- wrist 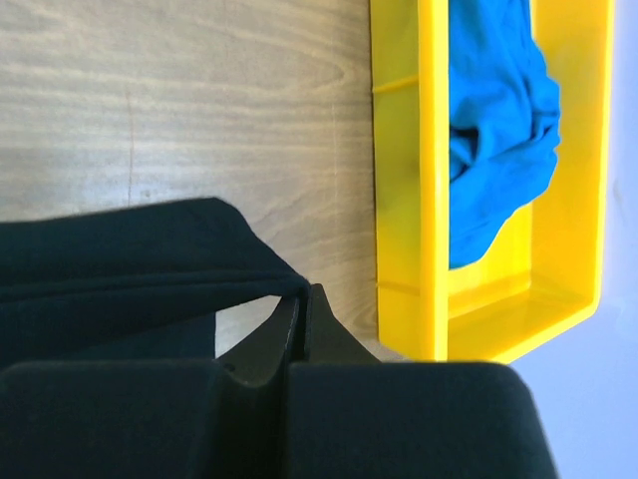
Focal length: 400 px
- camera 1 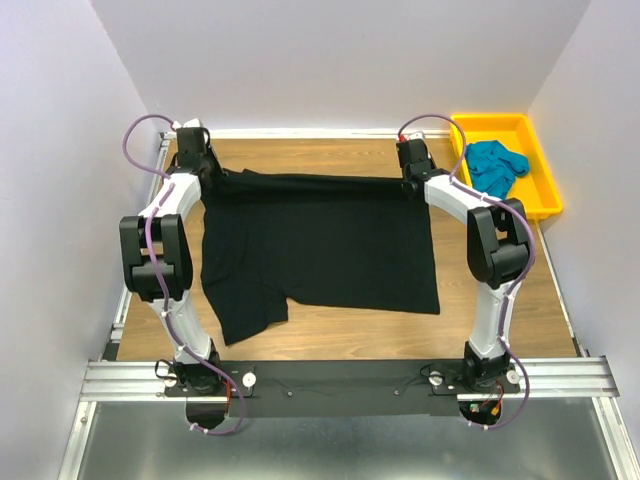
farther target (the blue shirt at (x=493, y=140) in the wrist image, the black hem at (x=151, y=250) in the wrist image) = the blue shirt
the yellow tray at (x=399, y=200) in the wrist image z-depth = 0.247 meters
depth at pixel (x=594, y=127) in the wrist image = 0.348 meters
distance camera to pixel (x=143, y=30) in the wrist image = 0.177 meters
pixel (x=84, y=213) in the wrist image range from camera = 0.169 meters
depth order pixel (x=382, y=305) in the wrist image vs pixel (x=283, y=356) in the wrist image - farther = pixel (x=382, y=305) in the wrist image
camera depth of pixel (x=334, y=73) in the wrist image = 0.243 meters
